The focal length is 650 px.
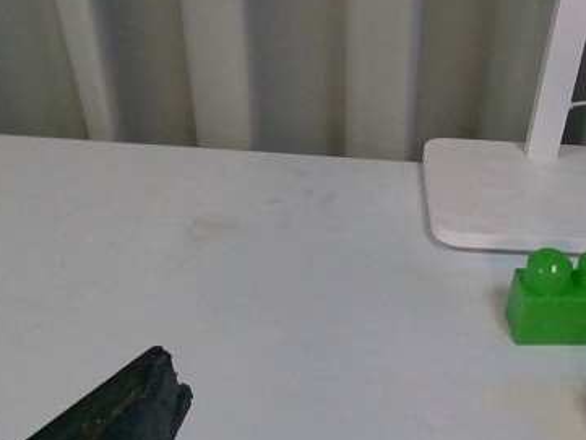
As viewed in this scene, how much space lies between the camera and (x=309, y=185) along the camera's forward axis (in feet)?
1.872

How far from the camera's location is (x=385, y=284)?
448 mm

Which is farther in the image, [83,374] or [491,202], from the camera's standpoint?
[491,202]

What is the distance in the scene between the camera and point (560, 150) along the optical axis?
0.586m

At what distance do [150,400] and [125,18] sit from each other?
0.618 metres

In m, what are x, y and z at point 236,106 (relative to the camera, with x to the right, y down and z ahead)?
(-0.054, -0.111, 0.656)

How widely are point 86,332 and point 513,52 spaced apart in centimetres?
45.1

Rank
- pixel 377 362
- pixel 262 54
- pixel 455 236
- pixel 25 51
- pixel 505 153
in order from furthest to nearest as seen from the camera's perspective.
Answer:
pixel 25 51 > pixel 262 54 > pixel 505 153 > pixel 455 236 > pixel 377 362

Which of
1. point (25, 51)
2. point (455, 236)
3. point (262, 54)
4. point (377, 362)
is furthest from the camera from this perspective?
point (25, 51)

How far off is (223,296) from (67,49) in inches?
13.97

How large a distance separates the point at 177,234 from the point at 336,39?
10.18 inches

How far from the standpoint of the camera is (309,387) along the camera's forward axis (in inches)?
14.46

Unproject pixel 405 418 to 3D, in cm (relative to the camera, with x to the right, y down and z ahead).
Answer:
(6.1, 10.8, 34.4)

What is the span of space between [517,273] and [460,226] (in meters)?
0.091

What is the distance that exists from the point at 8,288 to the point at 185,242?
12.1 centimetres

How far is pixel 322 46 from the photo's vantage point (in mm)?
646

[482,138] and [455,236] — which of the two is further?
[482,138]

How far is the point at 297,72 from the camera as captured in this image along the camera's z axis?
66.2cm

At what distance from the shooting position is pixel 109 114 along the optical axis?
2.216ft

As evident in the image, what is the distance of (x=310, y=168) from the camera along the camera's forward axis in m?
0.600

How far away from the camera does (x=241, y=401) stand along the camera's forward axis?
36.0cm

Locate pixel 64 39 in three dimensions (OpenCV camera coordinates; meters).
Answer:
(-0.220, -0.175, 0.671)
